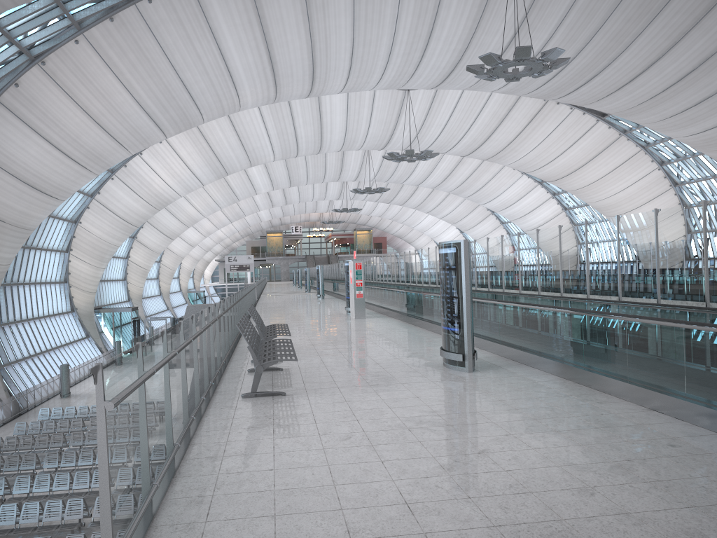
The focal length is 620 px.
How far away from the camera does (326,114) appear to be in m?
45.5

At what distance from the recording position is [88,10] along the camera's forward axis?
23326 millimetres

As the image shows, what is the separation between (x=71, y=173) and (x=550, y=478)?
3042 centimetres

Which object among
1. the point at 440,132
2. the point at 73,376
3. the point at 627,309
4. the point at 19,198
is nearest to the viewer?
the point at 627,309

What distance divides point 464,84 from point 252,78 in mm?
12612

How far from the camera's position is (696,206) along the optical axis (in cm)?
783

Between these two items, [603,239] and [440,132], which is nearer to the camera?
[603,239]

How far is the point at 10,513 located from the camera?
16.0 metres

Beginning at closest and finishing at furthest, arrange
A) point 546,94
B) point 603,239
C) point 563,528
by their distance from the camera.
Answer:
point 563,528
point 603,239
point 546,94

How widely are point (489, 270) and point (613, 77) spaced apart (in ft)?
75.0

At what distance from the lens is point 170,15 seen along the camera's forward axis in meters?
25.1

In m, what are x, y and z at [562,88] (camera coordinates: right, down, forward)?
(11.52, -10.18, 35.06)

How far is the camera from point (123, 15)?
24338 millimetres

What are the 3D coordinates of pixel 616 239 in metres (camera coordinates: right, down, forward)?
(4.02, -0.46, 9.67)

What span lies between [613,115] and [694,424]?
44473 millimetres

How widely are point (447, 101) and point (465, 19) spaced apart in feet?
56.1

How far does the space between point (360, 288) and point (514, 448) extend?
14514mm

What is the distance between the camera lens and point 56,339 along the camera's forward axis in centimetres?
4157

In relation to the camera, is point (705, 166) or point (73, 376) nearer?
point (73, 376)

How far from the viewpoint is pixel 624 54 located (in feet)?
102

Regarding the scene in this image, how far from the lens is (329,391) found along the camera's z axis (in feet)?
25.5

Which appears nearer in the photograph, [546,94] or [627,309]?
[627,309]

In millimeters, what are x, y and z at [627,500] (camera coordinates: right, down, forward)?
(1678, 1442, 3869)
